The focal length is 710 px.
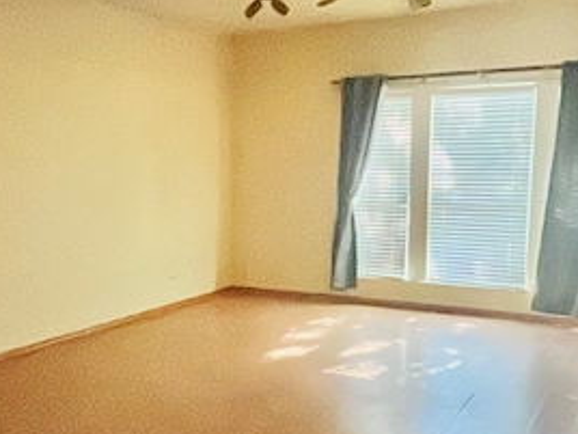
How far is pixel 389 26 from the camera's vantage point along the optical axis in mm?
6156

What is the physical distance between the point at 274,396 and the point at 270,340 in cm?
127

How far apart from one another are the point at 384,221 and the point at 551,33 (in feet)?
6.16

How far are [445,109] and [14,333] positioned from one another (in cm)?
381

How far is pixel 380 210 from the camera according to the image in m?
6.38

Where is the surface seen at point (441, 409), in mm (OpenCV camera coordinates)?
(750, 975, 3672)

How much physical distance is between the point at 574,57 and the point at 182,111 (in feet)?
9.82

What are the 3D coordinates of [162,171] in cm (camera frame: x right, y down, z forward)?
(-106, -37, 586)

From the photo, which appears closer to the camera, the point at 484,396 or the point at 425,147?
the point at 484,396

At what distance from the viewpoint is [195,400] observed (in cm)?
369

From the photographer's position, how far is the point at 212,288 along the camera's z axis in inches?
265

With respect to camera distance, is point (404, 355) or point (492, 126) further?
point (492, 126)

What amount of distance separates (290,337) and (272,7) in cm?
243

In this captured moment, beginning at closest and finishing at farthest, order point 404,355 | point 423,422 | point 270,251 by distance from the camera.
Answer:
point 423,422 < point 404,355 < point 270,251

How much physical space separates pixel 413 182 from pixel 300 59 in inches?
58.3

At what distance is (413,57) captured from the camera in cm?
609

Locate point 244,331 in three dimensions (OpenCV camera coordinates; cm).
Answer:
(-34, 87, 531)

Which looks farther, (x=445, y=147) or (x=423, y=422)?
(x=445, y=147)

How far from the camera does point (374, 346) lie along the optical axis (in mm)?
4926

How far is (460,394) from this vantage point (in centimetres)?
394

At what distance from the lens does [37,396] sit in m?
3.64

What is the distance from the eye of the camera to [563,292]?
5.63m

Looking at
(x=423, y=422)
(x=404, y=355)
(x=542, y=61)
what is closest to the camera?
(x=423, y=422)
